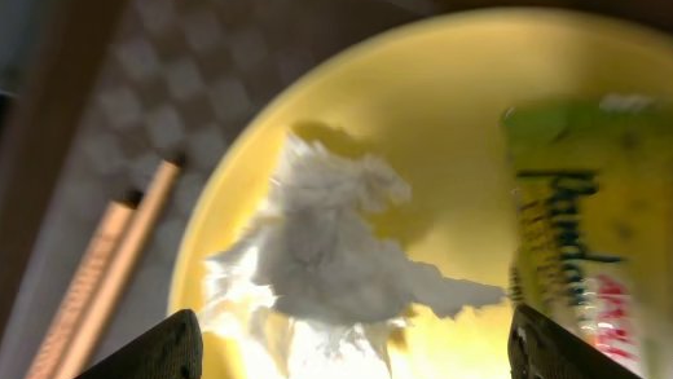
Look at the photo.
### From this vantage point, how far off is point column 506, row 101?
4.6in

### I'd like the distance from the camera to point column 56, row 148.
5.8in

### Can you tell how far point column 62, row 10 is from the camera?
5.5in

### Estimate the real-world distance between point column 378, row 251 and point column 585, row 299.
2.3in

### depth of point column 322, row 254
4.9in

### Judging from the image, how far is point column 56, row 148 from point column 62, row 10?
1.8in

